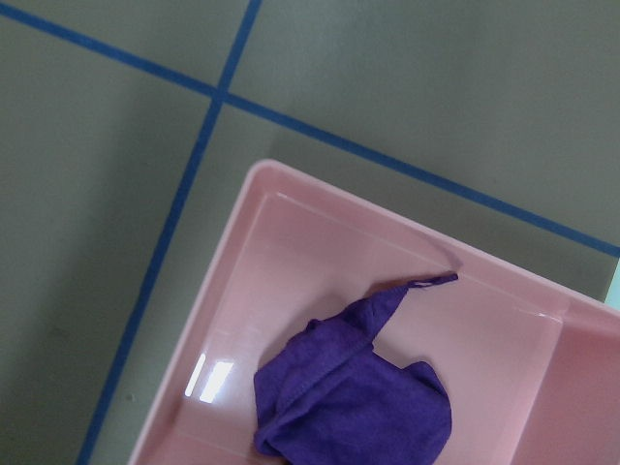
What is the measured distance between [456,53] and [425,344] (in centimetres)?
26.8

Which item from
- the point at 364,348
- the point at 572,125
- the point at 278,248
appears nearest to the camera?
the point at 364,348

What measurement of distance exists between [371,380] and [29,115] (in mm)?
369

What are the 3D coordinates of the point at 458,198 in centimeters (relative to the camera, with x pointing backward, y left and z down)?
(-41.2, -13.6, -3.0)

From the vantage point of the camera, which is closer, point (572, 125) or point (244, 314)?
point (244, 314)

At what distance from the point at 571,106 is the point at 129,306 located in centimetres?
44.3

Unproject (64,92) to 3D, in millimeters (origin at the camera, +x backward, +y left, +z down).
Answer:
(-381, 211, -118)

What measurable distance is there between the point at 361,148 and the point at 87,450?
13.96 inches

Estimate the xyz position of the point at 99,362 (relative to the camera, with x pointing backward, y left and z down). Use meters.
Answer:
(-0.384, 0.182, 0.113)

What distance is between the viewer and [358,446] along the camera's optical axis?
38.7cm

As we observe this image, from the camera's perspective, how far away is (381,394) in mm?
388

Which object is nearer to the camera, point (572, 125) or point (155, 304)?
point (155, 304)

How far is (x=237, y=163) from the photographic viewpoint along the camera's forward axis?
0.394 metres

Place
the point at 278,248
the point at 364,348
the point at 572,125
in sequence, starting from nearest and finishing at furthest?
the point at 364,348 → the point at 278,248 → the point at 572,125

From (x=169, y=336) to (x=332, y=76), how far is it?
27.2cm

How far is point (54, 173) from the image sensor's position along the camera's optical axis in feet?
1.249

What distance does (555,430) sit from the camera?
38.3cm

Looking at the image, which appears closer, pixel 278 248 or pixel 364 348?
pixel 364 348

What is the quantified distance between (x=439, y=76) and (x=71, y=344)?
15.83 inches

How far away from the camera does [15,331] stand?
14.88 inches

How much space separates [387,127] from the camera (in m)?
0.406

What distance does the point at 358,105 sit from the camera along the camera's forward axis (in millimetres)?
404

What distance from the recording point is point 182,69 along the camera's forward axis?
0.390m
